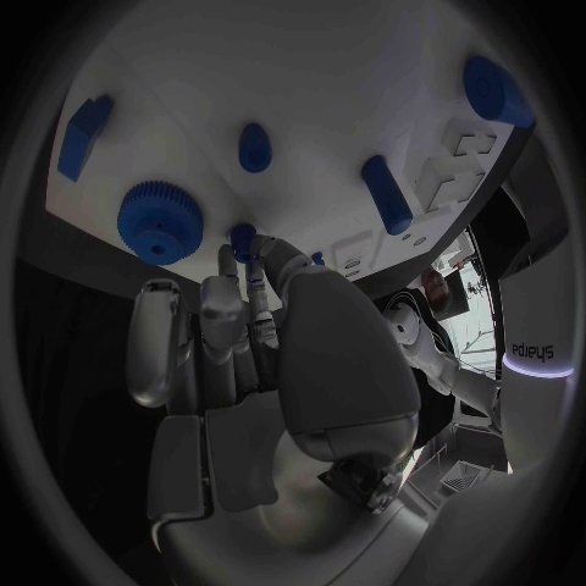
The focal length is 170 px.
Say which is nearer to the lens: the blue gear at 159,219 or the small blue peg at 243,238.
A) the small blue peg B) the blue gear
B) the blue gear
If you measured from the camera, would point 392,167 or point 197,265 be closer?
A) point 197,265 B) point 392,167
B) point 392,167
how far is it the blue gear at 159,219 to point 170,261
A) 5.8 centimetres B) 3.5 centimetres
B) 3.5 centimetres
How far from the camera would you say point 200,184 is?
A) 8.3 centimetres B) 22.4 centimetres C) 36.9 centimetres D) 13.6 centimetres
A) 8.3 centimetres
Point 170,261 or point 348,249, farther from camera?
A) point 348,249 B) point 170,261
A) point 348,249
Tell me the distance from the viewpoint to point 363,133.
A) 6.3 centimetres B) 10.8 centimetres C) 18.5 centimetres
A) 6.3 centimetres
Find the depth of point 162,192.
A) 1.6 centimetres B) 3.3 centimetres C) 6.9 centimetres D) 14.5 centimetres
C) 6.9 centimetres
